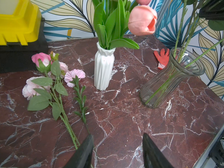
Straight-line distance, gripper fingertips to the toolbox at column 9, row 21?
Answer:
Distance is 0.361 m.
